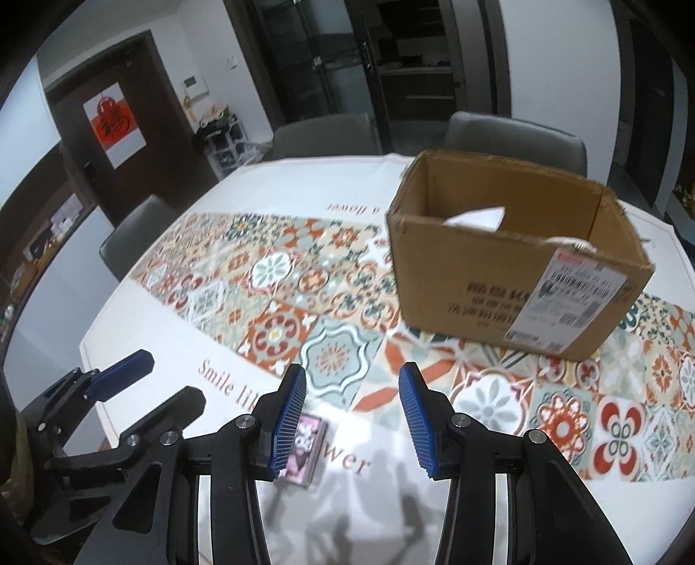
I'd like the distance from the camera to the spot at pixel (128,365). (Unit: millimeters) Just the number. 130
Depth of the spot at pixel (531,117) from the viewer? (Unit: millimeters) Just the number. 822
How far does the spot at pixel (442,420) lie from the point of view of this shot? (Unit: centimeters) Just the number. 8
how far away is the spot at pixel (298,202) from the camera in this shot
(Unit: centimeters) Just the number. 55
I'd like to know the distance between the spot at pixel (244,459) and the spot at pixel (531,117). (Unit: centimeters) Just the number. 147
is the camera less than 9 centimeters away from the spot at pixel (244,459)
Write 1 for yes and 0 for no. 1
